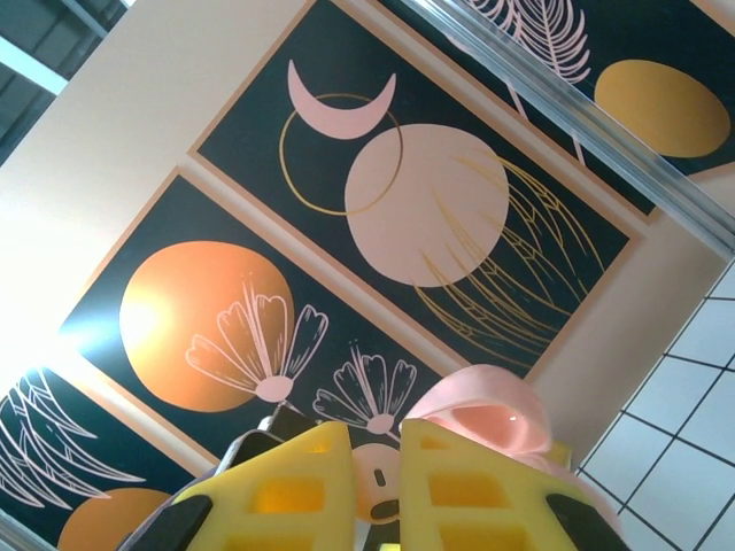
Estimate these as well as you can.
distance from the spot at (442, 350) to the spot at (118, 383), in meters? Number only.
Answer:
0.495
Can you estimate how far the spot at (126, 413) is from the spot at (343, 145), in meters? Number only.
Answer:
0.525
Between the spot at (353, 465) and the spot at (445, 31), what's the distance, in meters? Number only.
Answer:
0.750
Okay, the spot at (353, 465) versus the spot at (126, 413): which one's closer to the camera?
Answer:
spot at (353, 465)
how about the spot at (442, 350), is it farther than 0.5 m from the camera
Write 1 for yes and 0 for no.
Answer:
1
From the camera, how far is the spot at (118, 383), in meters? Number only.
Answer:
0.682
